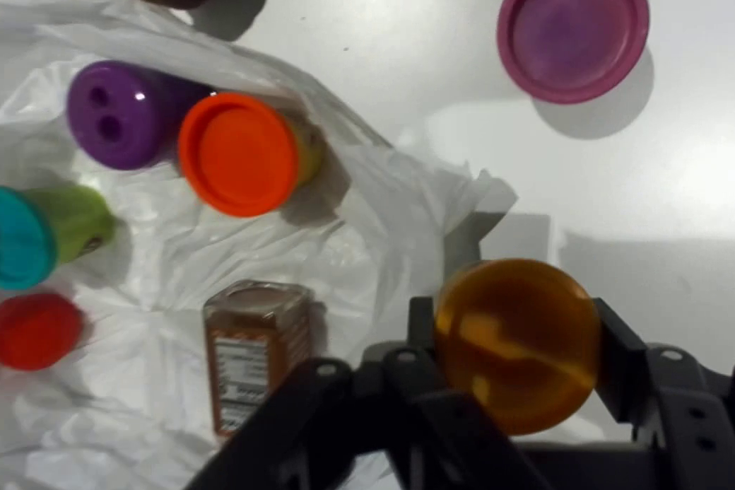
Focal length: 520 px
[request] the depth at the red-orange lid at [242, 155]?
[reply] About 21.7 centimeters.
[request] Teleop here, how wide is the red-orange lid at [242, 155] so I can set the jaws?
[reply] I'd estimate 5.3 centimeters.
[request] Is the purple lid at [118, 117] farther from the camera than the brown jar, or is it the other way around?
[reply] I'd go with the brown jar.
